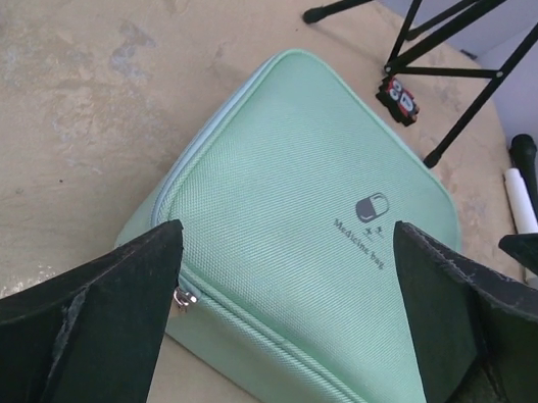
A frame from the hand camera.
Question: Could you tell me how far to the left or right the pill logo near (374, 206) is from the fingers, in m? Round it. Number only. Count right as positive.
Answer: 0.06

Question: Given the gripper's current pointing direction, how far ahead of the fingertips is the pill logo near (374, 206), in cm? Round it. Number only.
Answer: 10

